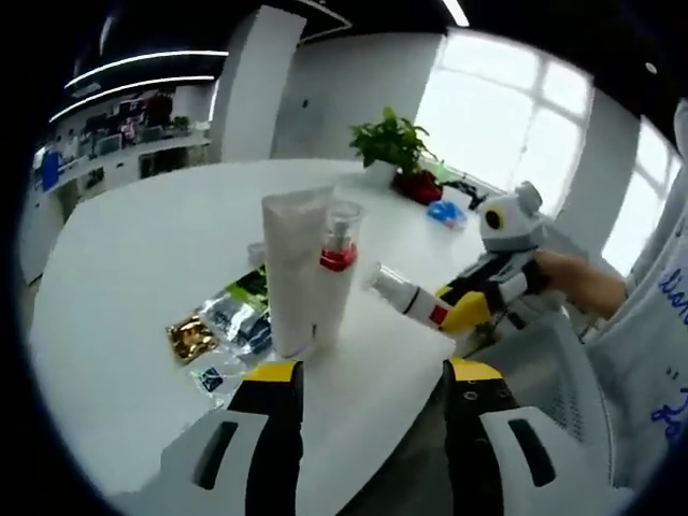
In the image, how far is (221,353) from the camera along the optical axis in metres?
0.204

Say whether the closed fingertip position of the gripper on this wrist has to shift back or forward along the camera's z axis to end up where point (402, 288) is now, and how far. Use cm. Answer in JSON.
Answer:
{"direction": "forward", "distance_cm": 6.5}

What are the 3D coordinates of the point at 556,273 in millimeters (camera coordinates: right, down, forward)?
(219, 10, 196)

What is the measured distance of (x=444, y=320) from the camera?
0.193m

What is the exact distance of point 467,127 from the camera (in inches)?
67.88

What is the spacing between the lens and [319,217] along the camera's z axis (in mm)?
155

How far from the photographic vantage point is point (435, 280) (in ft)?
1.480

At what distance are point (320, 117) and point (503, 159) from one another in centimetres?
217.6

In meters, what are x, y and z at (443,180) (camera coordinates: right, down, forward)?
(0.466, -0.513, 1.261)

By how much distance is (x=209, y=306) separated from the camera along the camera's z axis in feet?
0.813

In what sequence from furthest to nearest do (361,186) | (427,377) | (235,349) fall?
(361,186)
(427,377)
(235,349)

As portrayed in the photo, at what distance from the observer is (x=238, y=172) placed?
768 millimetres

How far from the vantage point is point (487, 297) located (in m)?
0.186

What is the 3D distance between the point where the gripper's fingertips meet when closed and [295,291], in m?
0.070

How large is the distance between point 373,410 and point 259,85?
9.460 ft

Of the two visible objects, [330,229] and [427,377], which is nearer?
[330,229]

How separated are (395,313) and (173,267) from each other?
378mm

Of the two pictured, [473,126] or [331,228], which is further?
[473,126]

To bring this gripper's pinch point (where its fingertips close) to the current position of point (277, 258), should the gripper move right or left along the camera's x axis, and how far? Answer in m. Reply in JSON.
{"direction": "left", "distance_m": 0.054}

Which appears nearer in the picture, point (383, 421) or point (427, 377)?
point (383, 421)

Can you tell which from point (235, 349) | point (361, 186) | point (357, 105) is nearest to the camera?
point (235, 349)

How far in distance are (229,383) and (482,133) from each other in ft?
7.710

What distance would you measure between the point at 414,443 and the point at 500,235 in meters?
0.247

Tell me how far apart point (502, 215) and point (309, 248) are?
0.204 meters

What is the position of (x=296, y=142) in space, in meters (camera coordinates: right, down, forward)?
(-0.968, -1.679, 2.700)

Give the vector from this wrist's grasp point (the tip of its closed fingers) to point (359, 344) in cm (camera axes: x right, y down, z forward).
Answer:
(-0.6, 5.0, 15.2)

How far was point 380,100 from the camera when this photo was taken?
2.024 metres
